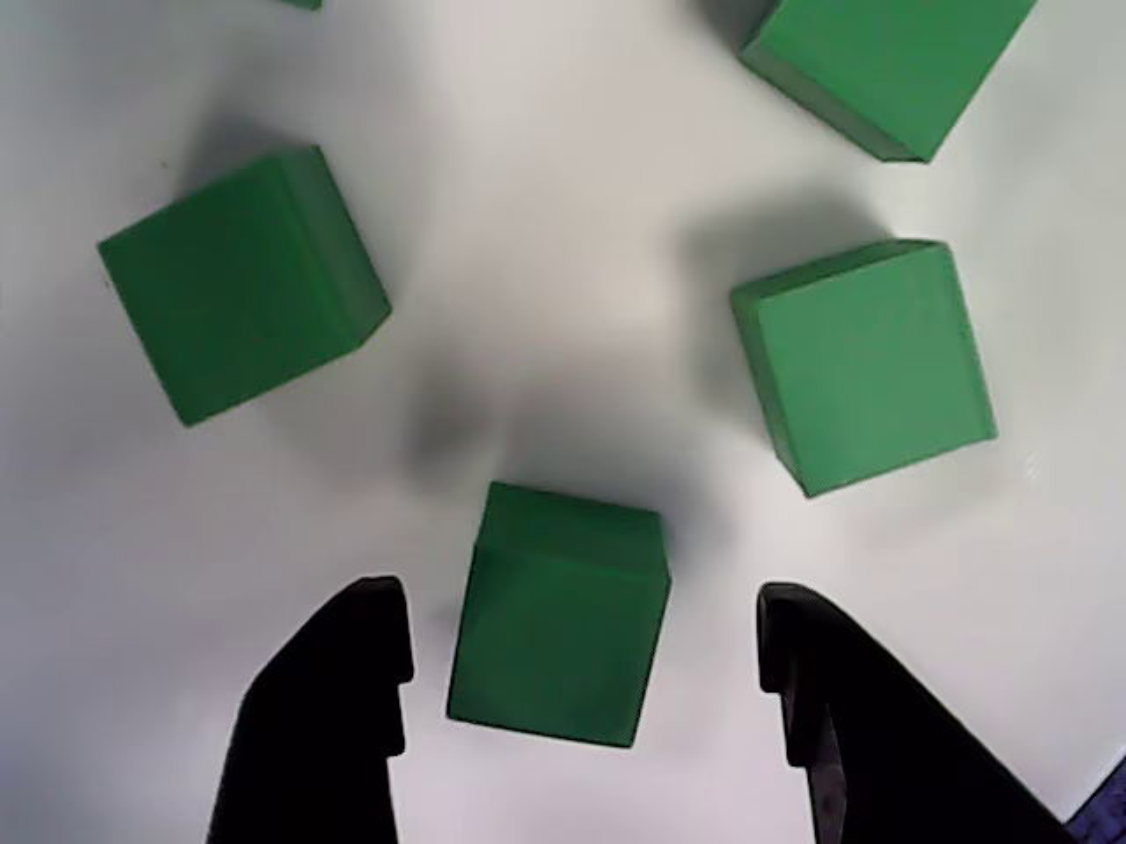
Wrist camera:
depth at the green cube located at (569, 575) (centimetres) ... 9.4
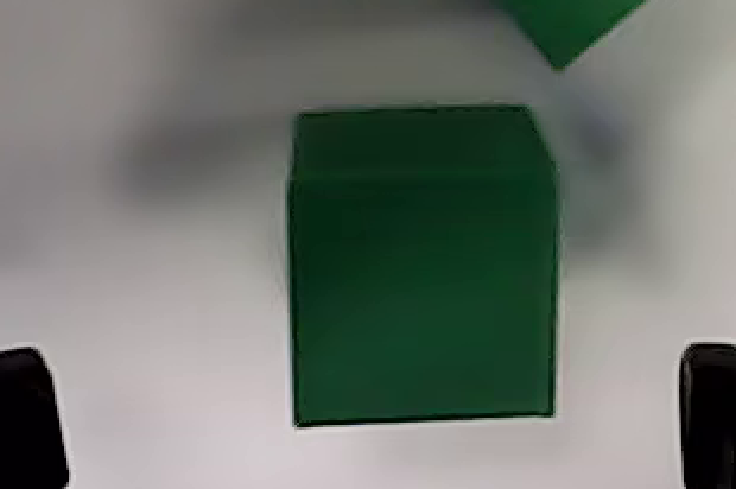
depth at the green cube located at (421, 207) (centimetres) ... 9.8
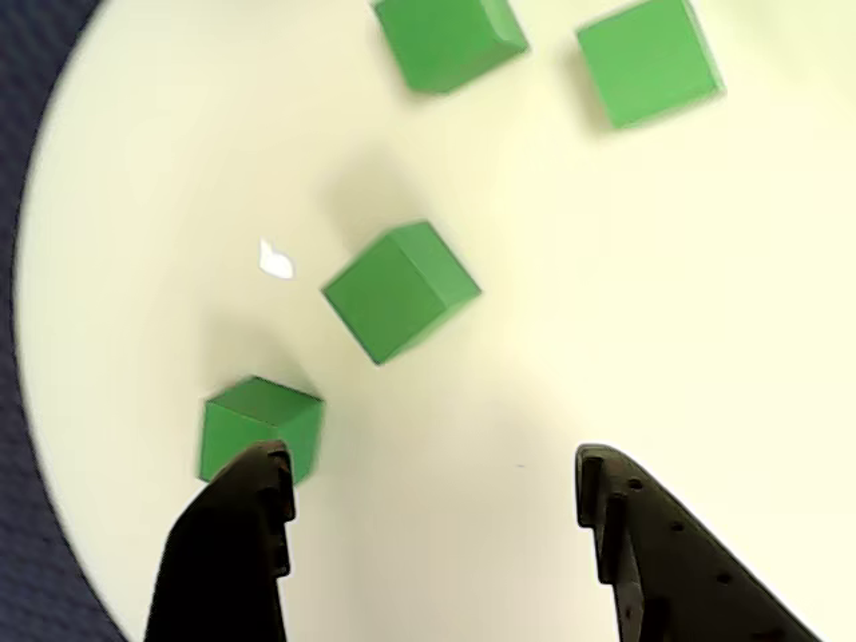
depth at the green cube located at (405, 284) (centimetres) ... 14.9
